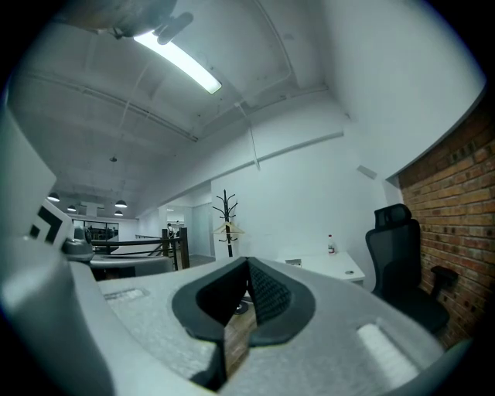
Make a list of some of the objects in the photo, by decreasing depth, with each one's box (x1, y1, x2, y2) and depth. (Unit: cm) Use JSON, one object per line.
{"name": "black coat rack", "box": [213, 189, 237, 257], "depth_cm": 163.9}
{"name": "wooden clothes hanger", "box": [213, 221, 245, 234], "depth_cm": 158.9}
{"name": "clear bottle", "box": [328, 234, 336, 254], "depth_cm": 101.5}

